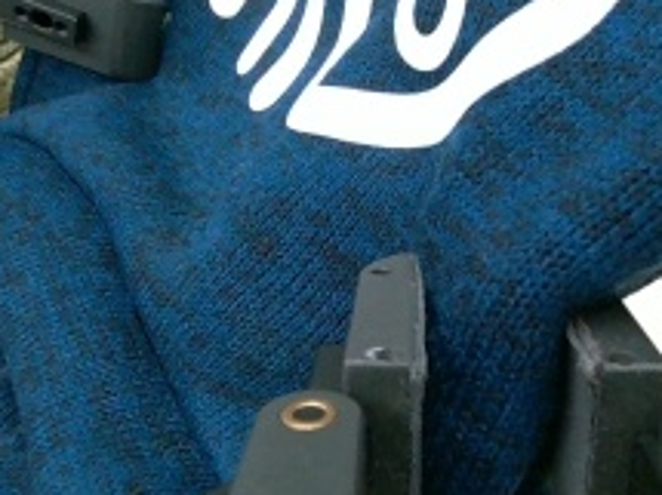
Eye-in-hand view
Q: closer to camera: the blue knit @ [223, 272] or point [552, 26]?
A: point [552, 26]
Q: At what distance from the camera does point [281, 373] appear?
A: around 110 millimeters
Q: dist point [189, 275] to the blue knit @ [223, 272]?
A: around 10 millimeters
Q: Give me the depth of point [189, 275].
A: around 132 millimeters
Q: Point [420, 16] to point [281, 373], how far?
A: around 63 millimeters
